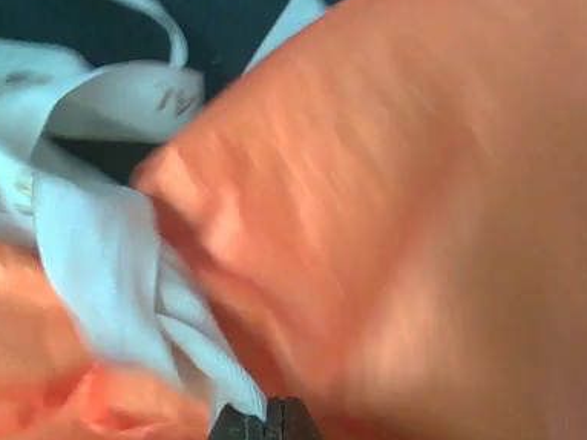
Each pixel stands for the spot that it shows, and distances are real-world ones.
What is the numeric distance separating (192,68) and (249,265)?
0.352 feet

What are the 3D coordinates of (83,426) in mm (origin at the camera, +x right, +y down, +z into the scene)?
(-53, 52, 146)

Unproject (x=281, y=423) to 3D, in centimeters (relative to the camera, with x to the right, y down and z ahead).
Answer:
(-0.2, 2.8, 8.2)

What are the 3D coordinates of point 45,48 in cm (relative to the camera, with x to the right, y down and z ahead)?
(-9.6, -6.6, 22.4)

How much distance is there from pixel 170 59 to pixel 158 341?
0.136 m

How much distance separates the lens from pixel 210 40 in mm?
242

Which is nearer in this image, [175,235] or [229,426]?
[229,426]

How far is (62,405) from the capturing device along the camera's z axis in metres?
0.152

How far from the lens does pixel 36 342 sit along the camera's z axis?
0.157m

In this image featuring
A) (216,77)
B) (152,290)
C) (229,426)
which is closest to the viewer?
(229,426)

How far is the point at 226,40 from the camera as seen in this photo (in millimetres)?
243

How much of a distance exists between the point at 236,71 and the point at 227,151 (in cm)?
7.9

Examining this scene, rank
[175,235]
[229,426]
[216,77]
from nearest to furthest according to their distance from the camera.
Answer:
1. [229,426]
2. [175,235]
3. [216,77]

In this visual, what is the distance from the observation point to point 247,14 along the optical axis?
24.8cm

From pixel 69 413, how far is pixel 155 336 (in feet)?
0.116

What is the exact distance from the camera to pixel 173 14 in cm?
24.1

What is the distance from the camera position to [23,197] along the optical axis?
15.5 cm

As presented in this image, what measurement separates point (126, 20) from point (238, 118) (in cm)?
8.9

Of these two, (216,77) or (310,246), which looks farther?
(216,77)

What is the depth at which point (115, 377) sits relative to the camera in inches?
5.68

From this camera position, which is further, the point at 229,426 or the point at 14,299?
the point at 14,299

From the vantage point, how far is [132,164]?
223 mm
